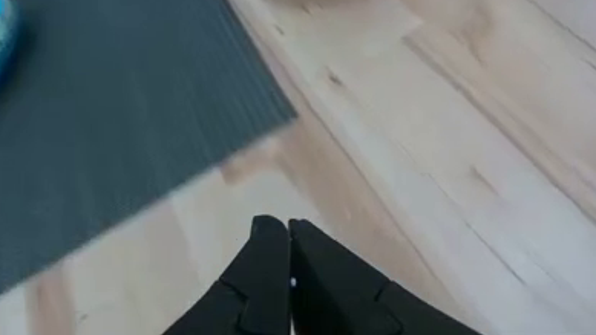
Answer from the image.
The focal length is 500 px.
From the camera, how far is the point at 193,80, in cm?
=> 40.3
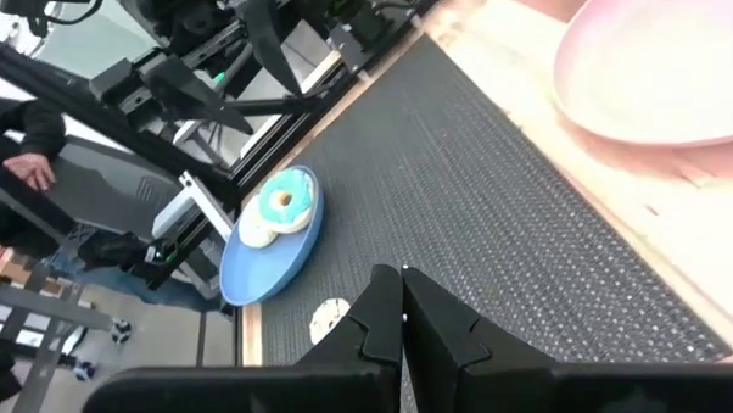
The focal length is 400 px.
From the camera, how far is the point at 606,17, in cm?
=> 33.2
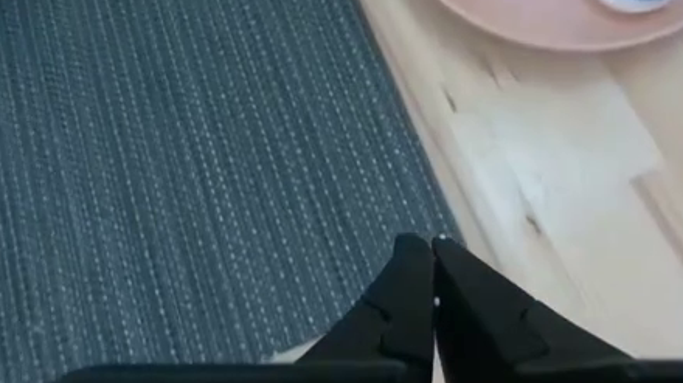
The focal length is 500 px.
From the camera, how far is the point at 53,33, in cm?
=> 31.7
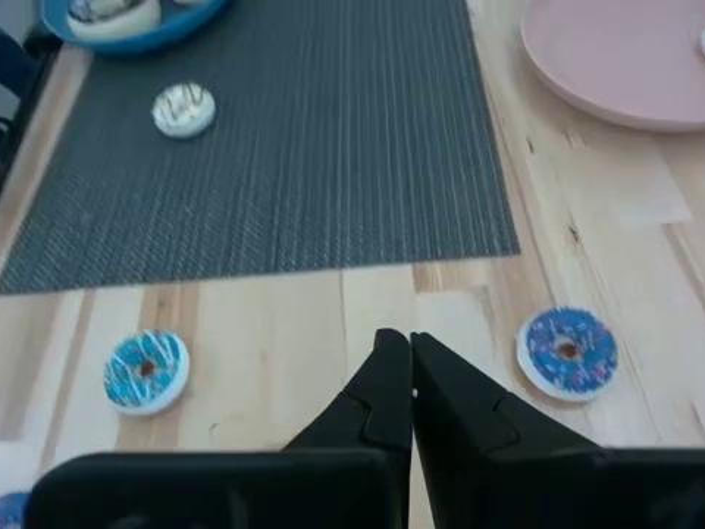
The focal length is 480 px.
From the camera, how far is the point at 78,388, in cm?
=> 28.8
